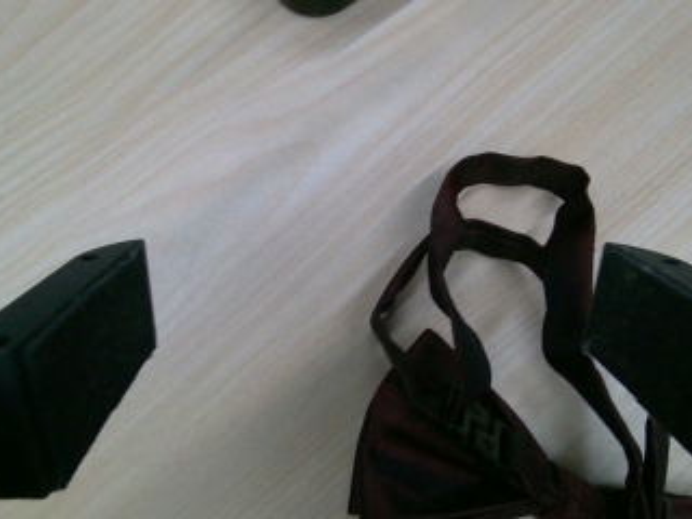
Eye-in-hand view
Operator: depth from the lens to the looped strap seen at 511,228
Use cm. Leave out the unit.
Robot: 16.4
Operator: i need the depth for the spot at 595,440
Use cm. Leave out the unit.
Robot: 14.8
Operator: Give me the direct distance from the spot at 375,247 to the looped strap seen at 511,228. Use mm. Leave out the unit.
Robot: 48
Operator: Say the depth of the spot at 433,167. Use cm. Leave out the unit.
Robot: 16.9
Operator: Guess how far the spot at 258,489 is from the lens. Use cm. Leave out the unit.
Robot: 14.4
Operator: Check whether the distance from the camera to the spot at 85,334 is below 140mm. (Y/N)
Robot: Y
